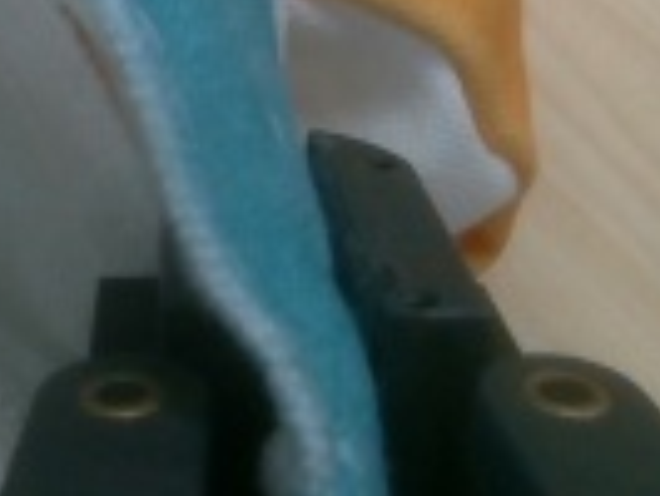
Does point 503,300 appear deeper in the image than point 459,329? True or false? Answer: true
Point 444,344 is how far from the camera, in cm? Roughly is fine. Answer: 8
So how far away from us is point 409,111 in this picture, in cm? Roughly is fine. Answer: 16
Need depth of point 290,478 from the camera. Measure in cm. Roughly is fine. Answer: 8
